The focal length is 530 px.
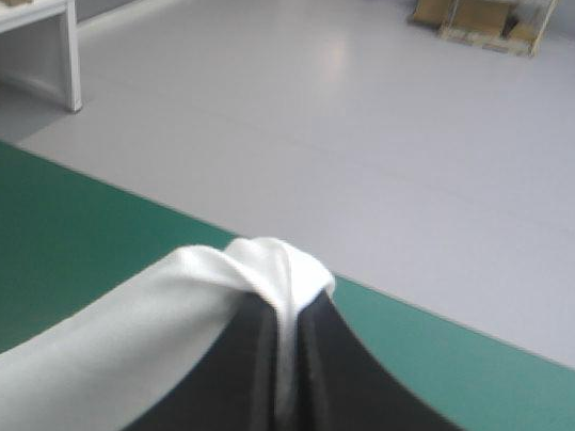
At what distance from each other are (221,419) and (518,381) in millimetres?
782

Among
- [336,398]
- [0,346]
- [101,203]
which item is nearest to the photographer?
[336,398]

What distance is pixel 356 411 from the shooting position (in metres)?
0.072

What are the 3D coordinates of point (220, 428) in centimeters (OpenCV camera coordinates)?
(-0.8, 2.6, 6.7)

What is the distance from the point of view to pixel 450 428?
0.224 ft

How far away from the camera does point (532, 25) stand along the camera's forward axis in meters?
3.631

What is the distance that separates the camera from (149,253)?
808 millimetres

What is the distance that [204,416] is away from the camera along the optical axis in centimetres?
7.0

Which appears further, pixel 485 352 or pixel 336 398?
pixel 485 352

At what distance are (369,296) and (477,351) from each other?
0.546 feet

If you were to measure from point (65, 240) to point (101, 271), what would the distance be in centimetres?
8.6

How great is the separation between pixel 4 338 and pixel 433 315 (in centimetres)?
58.9

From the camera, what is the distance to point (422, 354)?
2.482ft

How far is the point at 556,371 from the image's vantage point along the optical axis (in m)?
0.778

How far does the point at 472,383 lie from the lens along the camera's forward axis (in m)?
0.735

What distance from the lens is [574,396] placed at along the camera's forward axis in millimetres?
748

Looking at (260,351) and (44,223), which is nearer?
(260,351)

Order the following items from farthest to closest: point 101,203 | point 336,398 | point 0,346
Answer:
point 101,203 > point 0,346 > point 336,398

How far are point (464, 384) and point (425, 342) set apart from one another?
0.073 meters

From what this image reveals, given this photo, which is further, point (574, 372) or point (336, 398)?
point (574, 372)

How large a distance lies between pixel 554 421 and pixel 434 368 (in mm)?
156

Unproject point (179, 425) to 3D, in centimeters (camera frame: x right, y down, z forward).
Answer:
(-1.3, 2.6, 6.8)

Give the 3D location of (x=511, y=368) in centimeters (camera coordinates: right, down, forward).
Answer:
(31.2, 21.2, 76.6)
